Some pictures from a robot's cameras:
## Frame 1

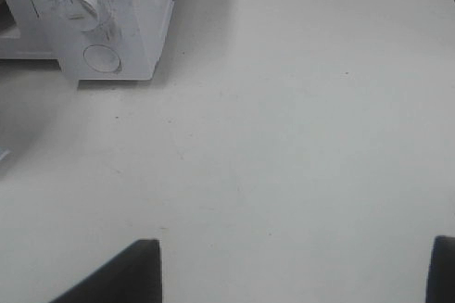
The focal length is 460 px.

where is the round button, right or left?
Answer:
left
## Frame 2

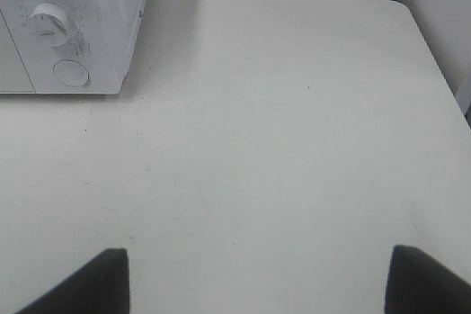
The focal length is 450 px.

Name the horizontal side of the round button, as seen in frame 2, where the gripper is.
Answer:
right
